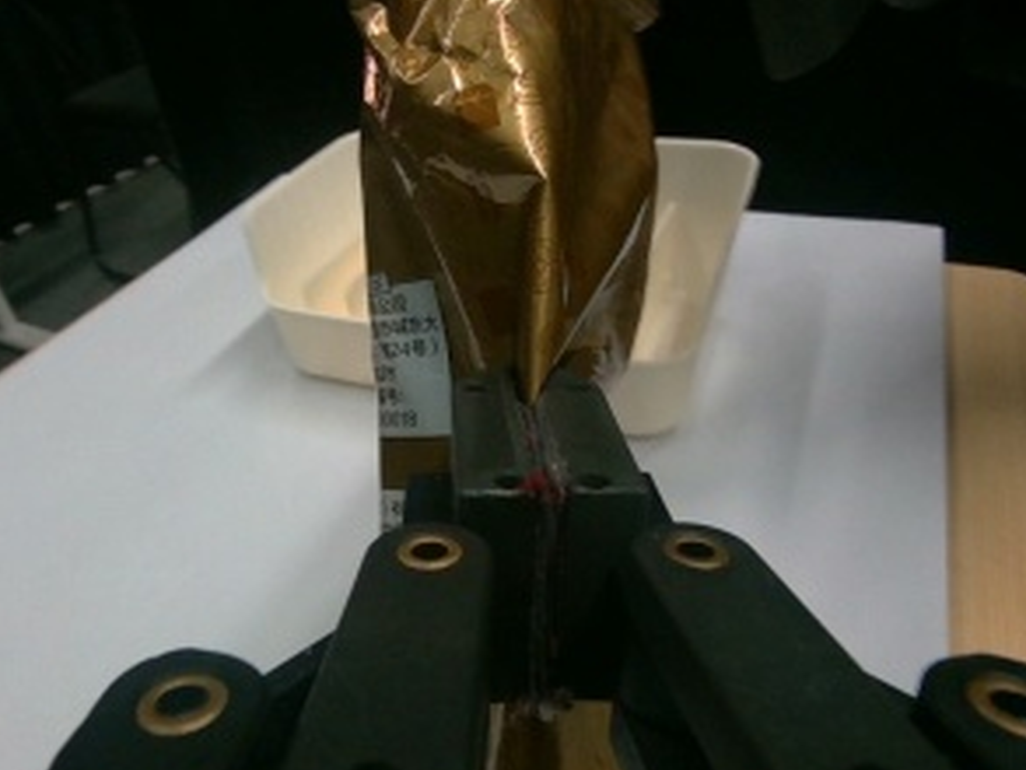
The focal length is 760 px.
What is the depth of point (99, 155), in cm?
238.8
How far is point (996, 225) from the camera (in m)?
0.633
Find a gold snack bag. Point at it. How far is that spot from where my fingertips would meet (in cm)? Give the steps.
Where the fingertips would meet: at (513, 457), depth ≈ 11.4 cm
Gold snack bag: at (505, 134), depth ≈ 9.7 cm
Ahead = object depth - fingertip depth = 9.7 - 11.4 = -1.7 cm
Right of the fingertips ≈ -0.2 cm
Down from the fingertips ≈ -4.2 cm
Straight-line distance = √(ahead² + right² + down²) = √((-1.7)² + (-0.2)² + (-4.2)²) = 4.5 cm
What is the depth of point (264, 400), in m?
0.412
